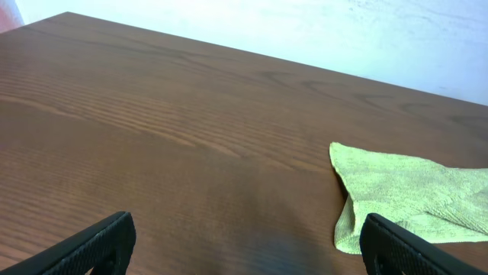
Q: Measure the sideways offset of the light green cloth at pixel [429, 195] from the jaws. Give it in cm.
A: Right: 24.4 centimetres.
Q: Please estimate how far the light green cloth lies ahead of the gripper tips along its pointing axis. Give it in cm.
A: 18.7 centimetres.
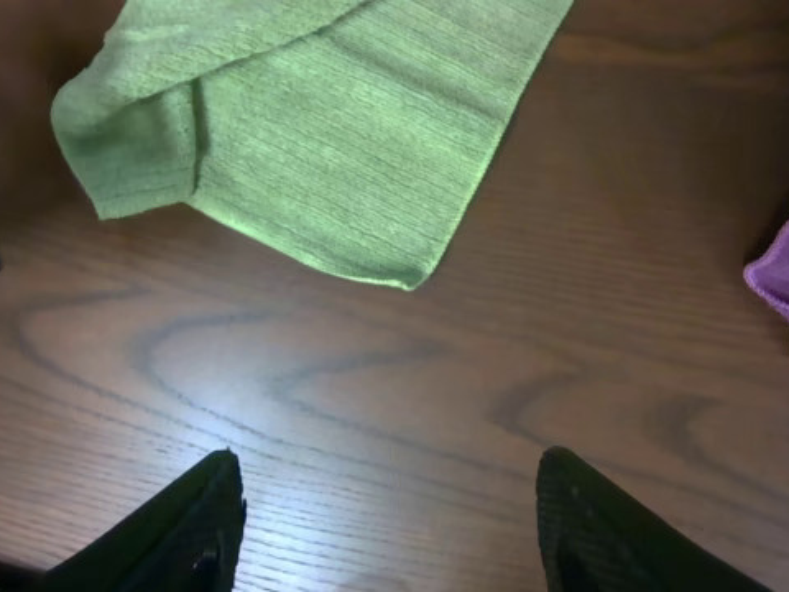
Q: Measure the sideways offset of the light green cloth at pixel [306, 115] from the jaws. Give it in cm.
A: Left: 4.9 centimetres.
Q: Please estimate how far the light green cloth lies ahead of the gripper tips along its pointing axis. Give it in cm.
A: 27.3 centimetres.
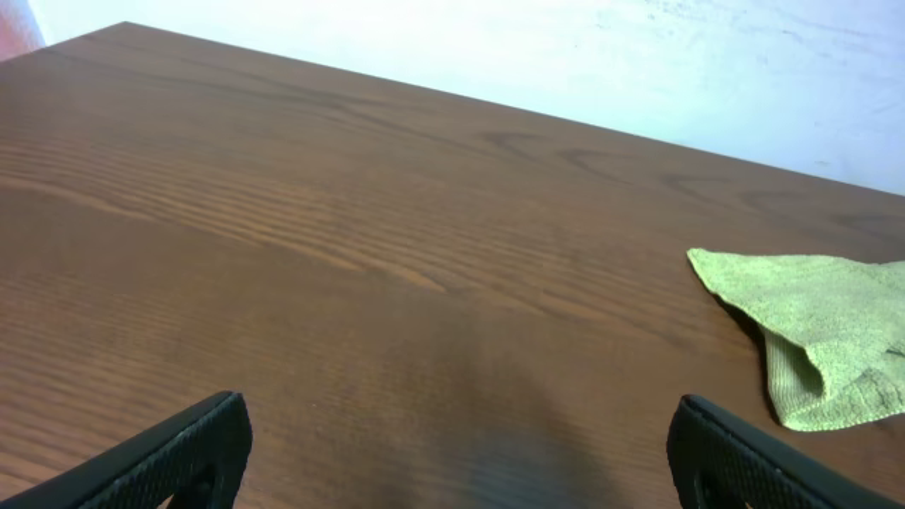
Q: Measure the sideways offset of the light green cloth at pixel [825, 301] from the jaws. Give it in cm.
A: Right: 31.5 centimetres.
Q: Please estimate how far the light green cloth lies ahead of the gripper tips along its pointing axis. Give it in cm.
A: 26.0 centimetres.
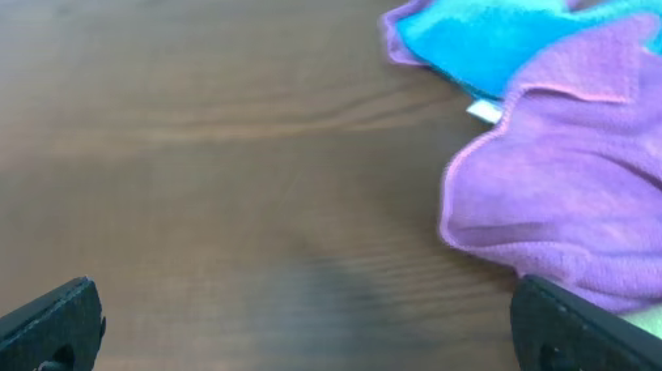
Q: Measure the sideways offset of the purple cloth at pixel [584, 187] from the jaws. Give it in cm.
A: Right: 16.3 centimetres.
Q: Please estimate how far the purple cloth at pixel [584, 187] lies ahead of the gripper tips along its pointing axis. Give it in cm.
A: 14.2 centimetres.
